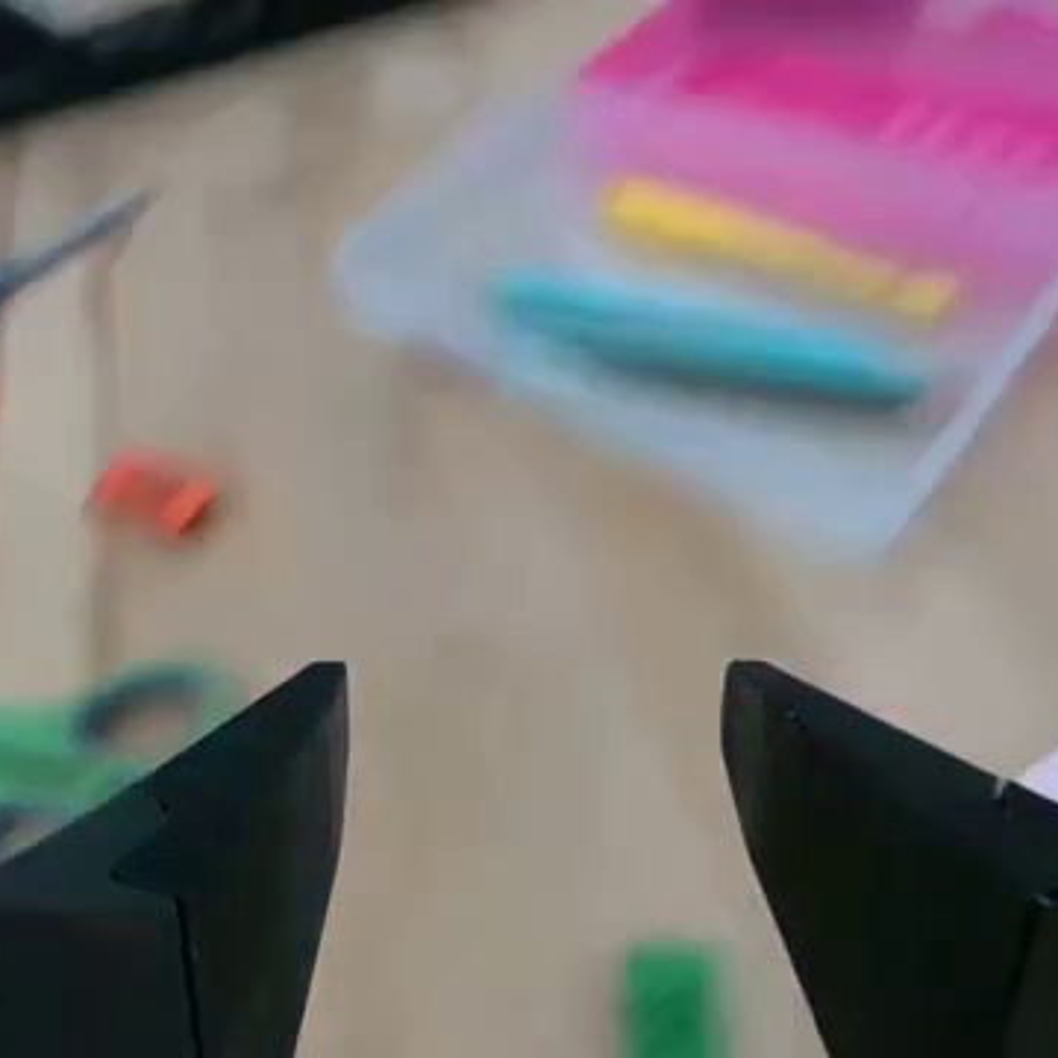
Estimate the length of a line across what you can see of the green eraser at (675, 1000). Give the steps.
Actual size ≈ 2.0 cm
Edge pixels: (624, 1000), (721, 1000)
Apparent size = 721 - 624 = 97 px
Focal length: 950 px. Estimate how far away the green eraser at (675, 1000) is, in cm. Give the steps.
Distance from the camera = focal length * actual size / apparent size = 950 * 2.0 / 97 = 19.6 cm
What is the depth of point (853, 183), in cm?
31.2
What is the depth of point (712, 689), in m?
0.243
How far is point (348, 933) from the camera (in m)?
0.220
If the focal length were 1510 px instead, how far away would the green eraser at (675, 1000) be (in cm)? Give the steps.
Distance from the camera = focal length * actual size / apparent size = 1510 * 2.0 / 97 = 31.1 cm
